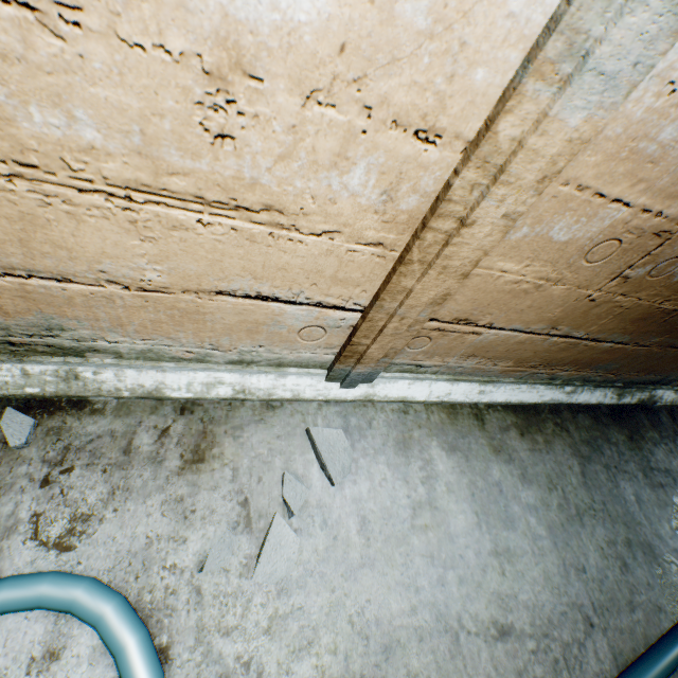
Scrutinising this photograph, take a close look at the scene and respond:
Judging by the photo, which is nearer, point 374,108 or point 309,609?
point 374,108

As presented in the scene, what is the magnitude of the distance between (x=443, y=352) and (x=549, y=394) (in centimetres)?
109

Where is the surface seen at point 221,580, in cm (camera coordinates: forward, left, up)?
(121, 42, -86)

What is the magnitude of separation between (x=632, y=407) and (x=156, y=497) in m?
3.25

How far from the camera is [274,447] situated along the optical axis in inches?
60.2

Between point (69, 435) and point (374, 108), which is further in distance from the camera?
point (69, 435)

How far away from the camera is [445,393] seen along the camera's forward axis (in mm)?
1953

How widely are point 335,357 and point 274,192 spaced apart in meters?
0.86

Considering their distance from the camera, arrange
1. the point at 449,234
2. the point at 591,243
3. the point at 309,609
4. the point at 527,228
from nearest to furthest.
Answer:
the point at 449,234 < the point at 527,228 < the point at 591,243 < the point at 309,609

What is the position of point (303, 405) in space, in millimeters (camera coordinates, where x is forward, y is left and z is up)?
(1693, 177, -331)

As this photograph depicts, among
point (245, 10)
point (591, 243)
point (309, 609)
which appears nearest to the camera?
point (245, 10)

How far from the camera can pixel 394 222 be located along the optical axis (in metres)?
0.97

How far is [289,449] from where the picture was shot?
1547mm

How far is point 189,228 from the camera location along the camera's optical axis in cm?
89

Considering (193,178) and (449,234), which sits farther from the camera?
(449,234)

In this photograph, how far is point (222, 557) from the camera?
120 centimetres

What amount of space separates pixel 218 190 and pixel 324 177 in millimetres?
258

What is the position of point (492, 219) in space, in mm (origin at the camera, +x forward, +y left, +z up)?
(932, -421, 328)

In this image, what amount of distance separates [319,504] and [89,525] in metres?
0.83

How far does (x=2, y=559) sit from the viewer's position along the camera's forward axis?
106 centimetres

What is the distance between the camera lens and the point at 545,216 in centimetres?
103

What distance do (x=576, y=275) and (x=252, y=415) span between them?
147 cm

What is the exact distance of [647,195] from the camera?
3.33ft
